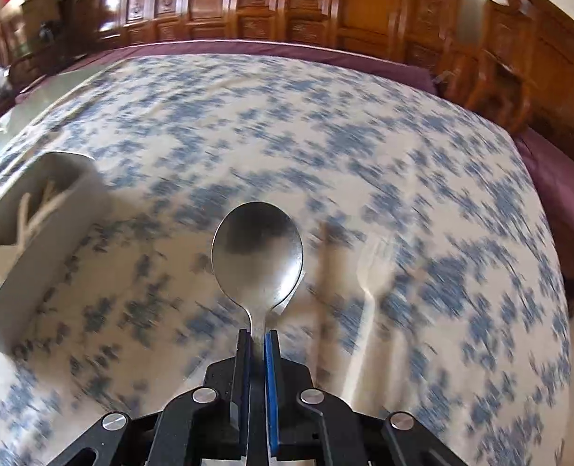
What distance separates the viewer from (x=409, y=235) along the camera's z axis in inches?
9.98

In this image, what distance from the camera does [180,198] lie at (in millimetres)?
267

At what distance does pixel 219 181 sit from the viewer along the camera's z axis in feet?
0.93

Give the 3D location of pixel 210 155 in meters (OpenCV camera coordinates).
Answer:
(-0.084, -0.089, 0.311)

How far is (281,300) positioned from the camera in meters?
0.13

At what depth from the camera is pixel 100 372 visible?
0.521ft

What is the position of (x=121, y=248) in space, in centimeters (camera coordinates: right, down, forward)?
(-14.8, 1.1, 22.8)

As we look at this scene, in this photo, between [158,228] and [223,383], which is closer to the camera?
[223,383]

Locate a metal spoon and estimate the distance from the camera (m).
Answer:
(258, 252), 0.140 m

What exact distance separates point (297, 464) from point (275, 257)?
130 mm

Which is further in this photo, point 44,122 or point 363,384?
point 44,122

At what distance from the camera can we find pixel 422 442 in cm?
5.3

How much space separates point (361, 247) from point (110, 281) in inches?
8.46

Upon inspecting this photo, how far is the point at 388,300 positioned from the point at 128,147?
347 mm

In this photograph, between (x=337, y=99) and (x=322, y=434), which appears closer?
(x=322, y=434)

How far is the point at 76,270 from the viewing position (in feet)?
0.69

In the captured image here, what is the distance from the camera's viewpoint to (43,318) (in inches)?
6.98

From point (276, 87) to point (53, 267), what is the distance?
1.342 ft
